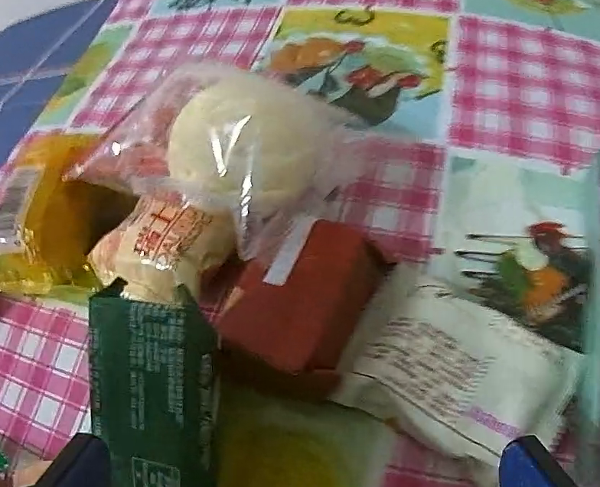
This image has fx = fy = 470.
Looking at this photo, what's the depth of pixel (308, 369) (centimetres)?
Roughly 14.7 centimetres from the viewpoint.
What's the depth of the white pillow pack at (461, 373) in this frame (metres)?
Its depth is about 0.142 metres.
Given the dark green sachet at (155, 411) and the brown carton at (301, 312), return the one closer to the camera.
The dark green sachet, it seems.
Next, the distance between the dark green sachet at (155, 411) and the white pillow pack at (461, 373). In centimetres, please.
Approximately 9.7 centimetres.
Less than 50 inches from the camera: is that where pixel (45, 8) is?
Yes
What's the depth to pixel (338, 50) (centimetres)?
The depth is 27.5 centimetres.
